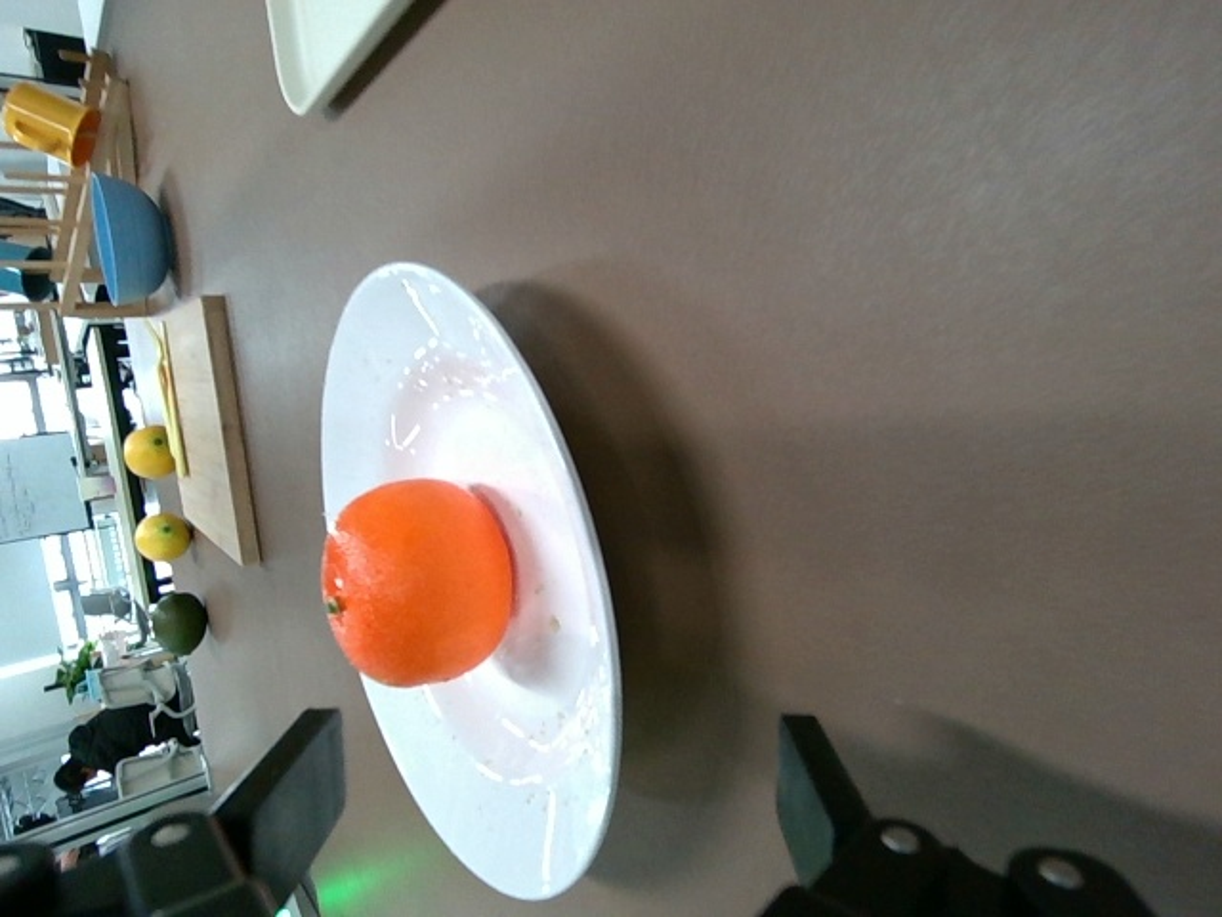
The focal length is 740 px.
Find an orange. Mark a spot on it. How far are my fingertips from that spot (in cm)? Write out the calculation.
Where the fingertips would meet: pixel (567, 730), depth ≈ 16.4 cm
Orange: pixel (417, 583), depth ≈ 23.8 cm
Forward = object depth − fingertip depth = 23.8 − 16.4 = 7.4 cm
Right of the fingertips ≈ -5.3 cm
Down from the fingertips ≈ -2.1 cm
Straight-line distance = √(forward² + right² + down²) = √(7.4² + (-5.3)² + (-2.1)²) = 9.3 cm
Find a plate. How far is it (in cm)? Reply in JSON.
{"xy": [524, 765], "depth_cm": 25.5}
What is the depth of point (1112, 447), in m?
0.117
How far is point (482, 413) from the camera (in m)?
0.255
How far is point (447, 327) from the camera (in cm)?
24.1
